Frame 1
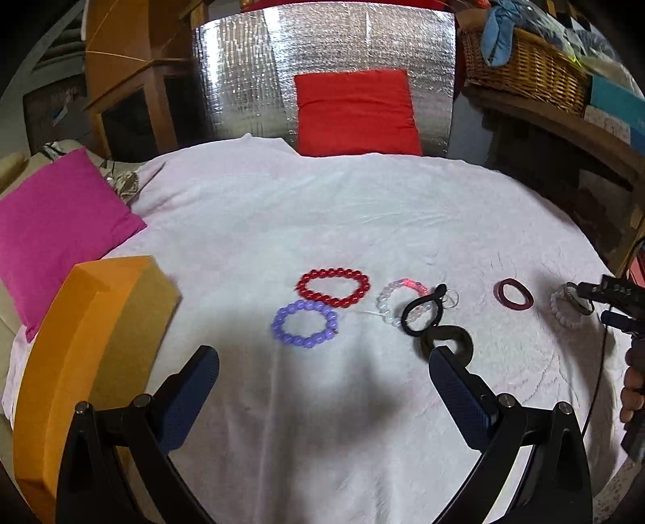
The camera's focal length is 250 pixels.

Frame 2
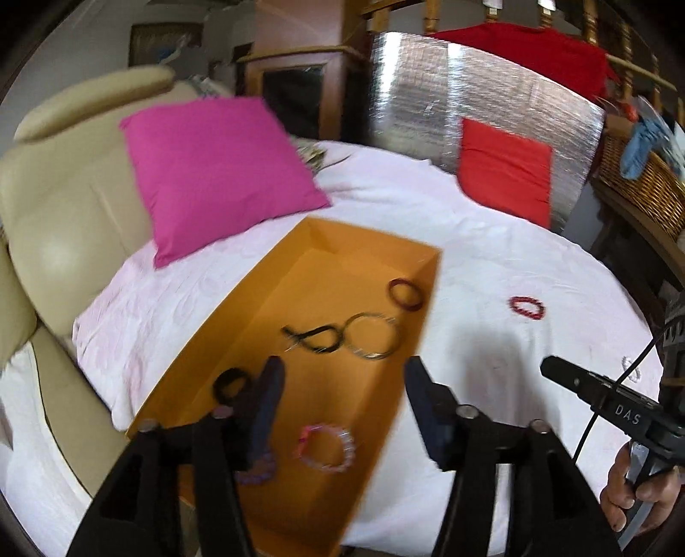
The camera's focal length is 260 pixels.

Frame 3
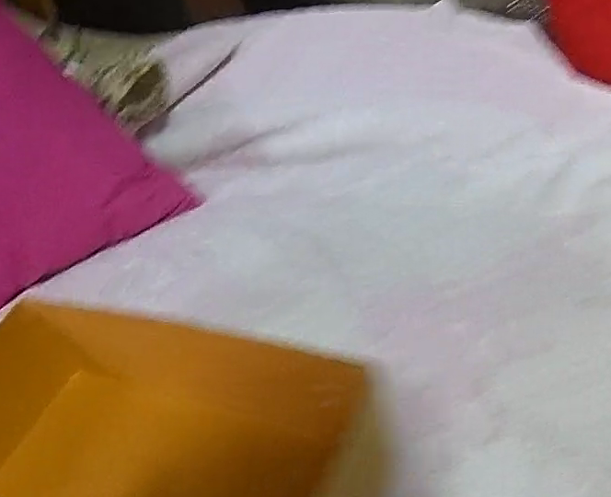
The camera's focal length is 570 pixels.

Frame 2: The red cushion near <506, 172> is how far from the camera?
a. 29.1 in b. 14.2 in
a
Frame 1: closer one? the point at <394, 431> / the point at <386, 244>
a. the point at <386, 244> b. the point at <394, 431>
b
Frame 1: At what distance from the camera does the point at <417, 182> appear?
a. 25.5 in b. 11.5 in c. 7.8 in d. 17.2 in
d
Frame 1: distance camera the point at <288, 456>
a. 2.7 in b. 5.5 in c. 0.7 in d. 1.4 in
b
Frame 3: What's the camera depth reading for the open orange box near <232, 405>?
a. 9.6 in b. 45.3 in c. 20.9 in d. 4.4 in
a
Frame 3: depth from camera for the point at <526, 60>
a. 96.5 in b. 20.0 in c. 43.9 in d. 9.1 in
b
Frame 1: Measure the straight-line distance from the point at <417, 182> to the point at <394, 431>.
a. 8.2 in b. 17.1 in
b
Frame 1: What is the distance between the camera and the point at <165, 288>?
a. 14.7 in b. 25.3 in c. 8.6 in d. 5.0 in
c
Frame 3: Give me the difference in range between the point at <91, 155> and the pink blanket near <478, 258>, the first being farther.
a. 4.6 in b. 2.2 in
a
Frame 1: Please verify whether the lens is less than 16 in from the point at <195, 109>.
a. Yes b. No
b
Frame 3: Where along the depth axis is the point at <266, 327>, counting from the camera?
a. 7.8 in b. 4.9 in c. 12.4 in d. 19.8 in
c
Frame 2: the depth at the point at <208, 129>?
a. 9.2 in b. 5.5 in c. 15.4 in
c
